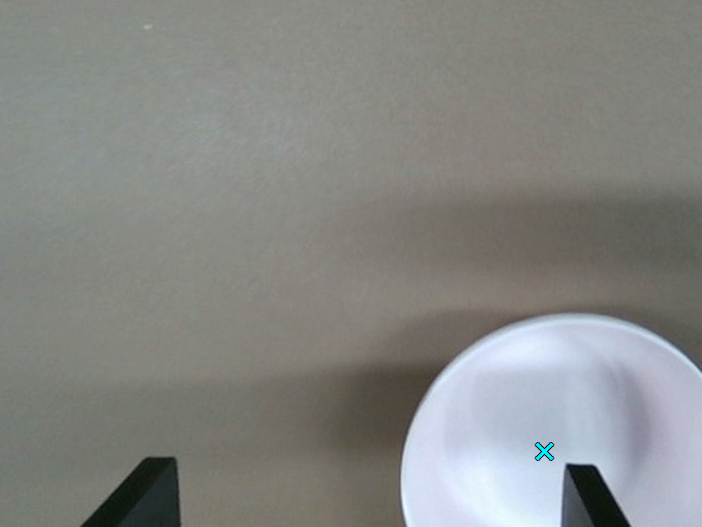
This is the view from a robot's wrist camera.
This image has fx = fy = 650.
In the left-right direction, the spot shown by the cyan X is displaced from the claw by 0.065 meters to the right.
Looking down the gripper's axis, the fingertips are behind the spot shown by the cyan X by 0.104 meters.
